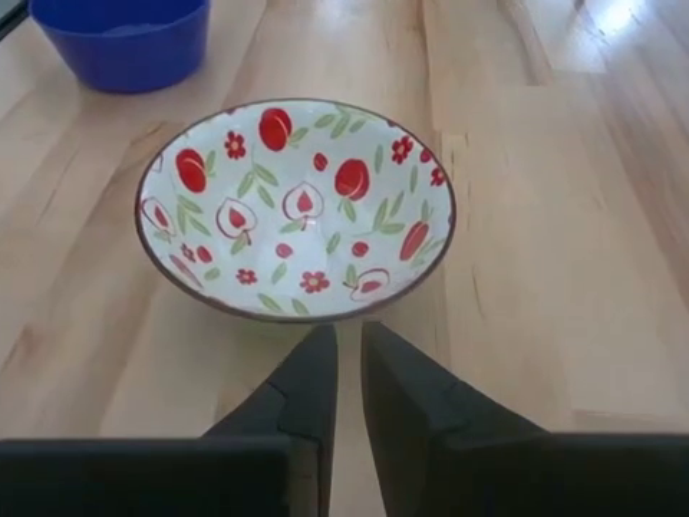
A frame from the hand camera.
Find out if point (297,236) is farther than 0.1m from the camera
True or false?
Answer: True.
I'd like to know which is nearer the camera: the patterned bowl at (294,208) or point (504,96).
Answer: The patterned bowl at (294,208).
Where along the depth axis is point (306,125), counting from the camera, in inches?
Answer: Approx. 8.5in.
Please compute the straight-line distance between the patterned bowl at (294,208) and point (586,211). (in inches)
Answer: Approx. 6.3in.
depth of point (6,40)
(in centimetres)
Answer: Approx. 34.7cm.
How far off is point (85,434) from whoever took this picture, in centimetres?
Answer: Approx. 16.7cm.
